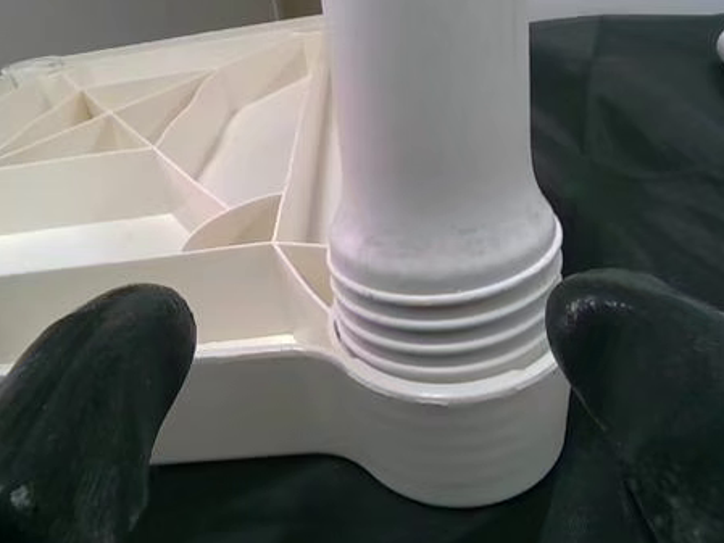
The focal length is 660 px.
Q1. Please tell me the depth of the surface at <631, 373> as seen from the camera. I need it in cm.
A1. around 8.1 cm

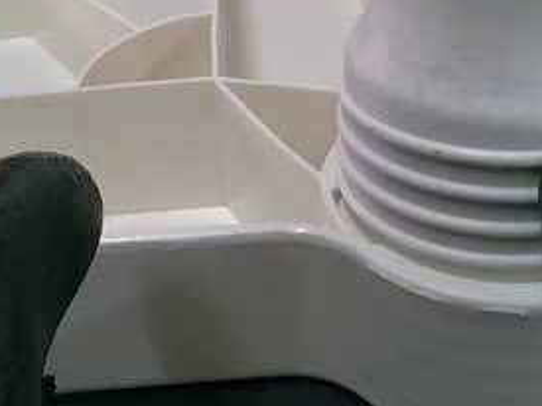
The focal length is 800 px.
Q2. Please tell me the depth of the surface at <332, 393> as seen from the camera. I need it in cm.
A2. around 14.2 cm

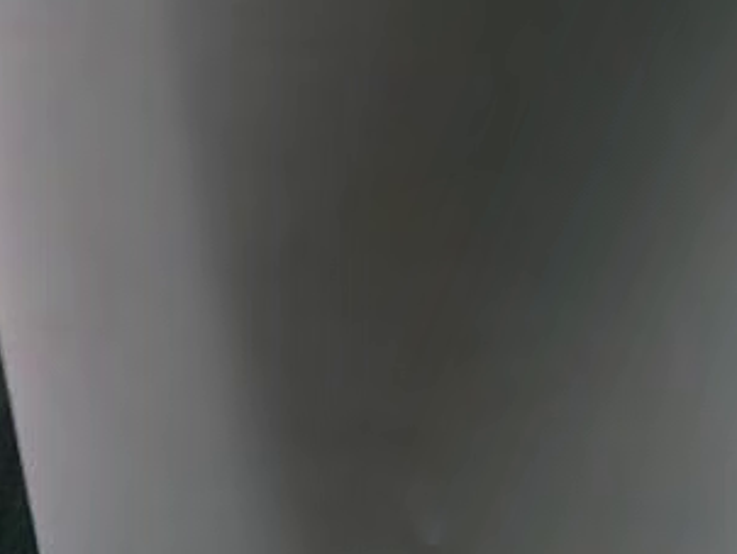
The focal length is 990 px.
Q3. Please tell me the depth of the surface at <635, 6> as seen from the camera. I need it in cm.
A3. around 4.5 cm

